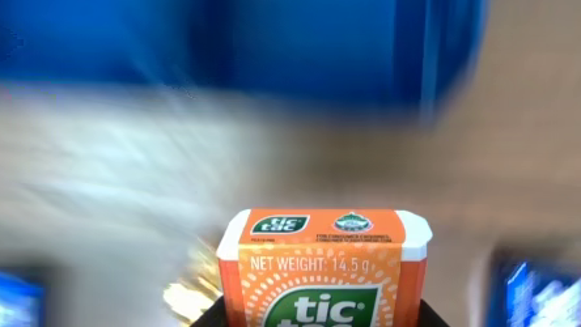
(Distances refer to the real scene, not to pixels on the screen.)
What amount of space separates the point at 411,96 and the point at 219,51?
9.0 centimetres

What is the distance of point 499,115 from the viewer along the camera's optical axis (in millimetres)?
208

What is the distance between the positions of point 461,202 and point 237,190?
4.40 inches

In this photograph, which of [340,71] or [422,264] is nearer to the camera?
[422,264]

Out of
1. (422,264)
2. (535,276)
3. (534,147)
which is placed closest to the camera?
(422,264)

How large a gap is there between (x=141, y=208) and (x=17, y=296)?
60 millimetres

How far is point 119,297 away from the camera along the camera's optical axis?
203mm

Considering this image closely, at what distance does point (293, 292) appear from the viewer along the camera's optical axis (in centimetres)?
7.5

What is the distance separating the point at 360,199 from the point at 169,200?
3.58 inches

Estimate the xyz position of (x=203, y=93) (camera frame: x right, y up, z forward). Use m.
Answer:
(-0.039, 0.032, 0.197)

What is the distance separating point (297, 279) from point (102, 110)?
0.156m

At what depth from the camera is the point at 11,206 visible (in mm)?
197

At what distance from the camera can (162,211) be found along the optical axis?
201 millimetres

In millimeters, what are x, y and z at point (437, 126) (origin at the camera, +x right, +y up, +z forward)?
(73, 18, 207)

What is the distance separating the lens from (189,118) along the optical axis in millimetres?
199

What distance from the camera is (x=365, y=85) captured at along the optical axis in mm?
193

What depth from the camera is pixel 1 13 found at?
18.3 cm

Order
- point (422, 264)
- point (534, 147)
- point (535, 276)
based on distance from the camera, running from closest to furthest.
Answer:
1. point (422, 264)
2. point (535, 276)
3. point (534, 147)

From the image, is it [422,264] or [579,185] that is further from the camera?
[579,185]

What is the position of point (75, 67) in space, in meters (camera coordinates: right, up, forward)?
(-0.091, 0.041, 0.184)

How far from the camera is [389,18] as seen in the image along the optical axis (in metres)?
0.193

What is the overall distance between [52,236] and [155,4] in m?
0.114

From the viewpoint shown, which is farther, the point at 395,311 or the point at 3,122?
the point at 3,122
